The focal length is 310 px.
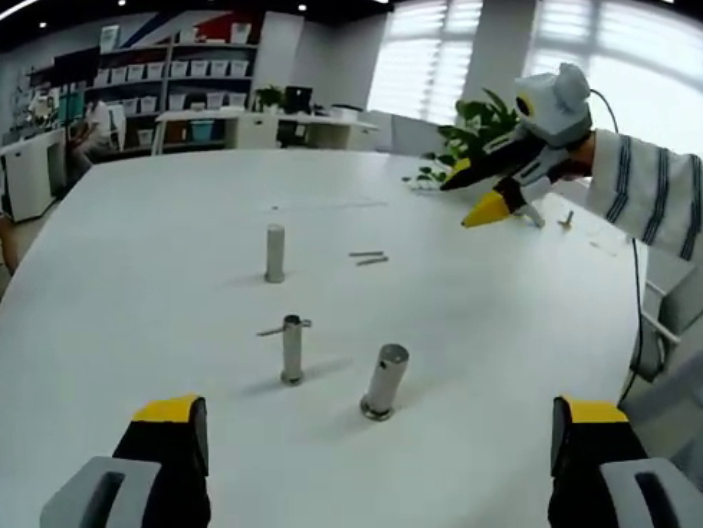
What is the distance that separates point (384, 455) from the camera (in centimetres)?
18.3

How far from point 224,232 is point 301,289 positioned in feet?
0.58

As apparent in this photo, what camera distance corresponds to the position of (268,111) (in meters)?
2.93

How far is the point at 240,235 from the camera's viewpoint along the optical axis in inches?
16.92

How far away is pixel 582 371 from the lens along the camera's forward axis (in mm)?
271

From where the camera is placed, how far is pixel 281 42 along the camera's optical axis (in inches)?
162.91

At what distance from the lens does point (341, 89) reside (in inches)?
178.96

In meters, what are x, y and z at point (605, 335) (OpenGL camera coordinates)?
(0.392, -0.112, -0.341)

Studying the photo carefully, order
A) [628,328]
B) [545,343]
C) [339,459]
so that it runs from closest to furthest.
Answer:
[339,459]
[545,343]
[628,328]

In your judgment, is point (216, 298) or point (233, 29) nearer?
point (216, 298)

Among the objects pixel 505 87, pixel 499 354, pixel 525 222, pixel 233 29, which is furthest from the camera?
pixel 233 29

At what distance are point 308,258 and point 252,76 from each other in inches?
198.40

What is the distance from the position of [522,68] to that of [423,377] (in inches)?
113.12

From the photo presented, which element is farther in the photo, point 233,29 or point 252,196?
point 233,29

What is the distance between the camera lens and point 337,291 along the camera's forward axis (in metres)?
0.35

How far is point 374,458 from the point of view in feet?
0.59

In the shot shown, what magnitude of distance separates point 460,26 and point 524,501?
380.8 cm

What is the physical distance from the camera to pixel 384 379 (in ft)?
0.62

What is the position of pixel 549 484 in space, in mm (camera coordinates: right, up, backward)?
(153, -176, -155)

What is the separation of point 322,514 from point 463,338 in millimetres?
232

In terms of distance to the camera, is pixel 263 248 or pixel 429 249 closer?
pixel 263 248

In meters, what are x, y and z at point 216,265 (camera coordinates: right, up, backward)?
(-0.168, -0.001, -0.352)

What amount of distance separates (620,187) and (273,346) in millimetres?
379
